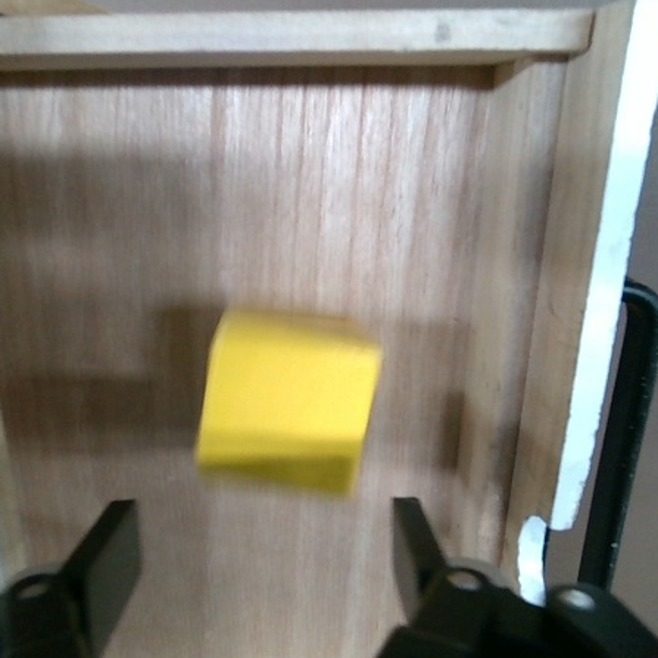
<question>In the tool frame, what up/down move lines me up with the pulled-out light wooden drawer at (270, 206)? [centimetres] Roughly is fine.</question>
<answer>9 up</answer>
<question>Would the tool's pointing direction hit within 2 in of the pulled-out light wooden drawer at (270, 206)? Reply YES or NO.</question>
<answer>NO</answer>
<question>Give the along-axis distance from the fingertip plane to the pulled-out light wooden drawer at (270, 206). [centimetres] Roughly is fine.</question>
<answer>5</answer>
